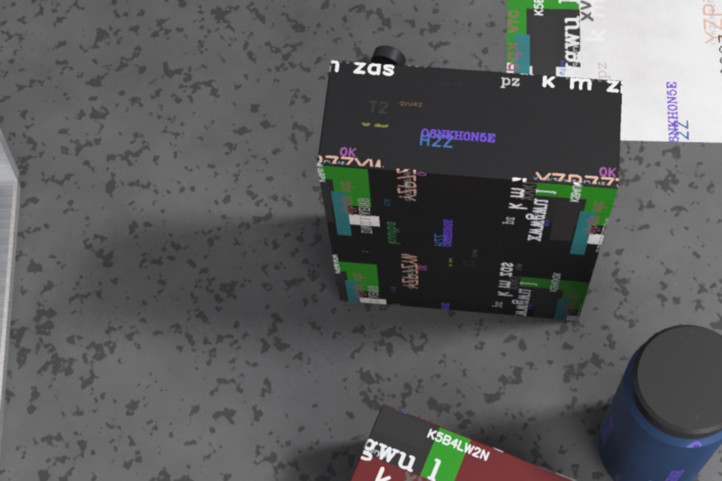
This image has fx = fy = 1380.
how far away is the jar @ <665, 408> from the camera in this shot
About 0.707 m.
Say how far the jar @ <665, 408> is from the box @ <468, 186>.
About 0.152 m apart.
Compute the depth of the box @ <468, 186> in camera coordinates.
Close to 0.714 m.
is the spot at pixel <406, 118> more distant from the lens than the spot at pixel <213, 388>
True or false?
False.
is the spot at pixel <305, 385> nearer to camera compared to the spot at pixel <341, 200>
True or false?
False.
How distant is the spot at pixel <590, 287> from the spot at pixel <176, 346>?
Around 0.270 m.
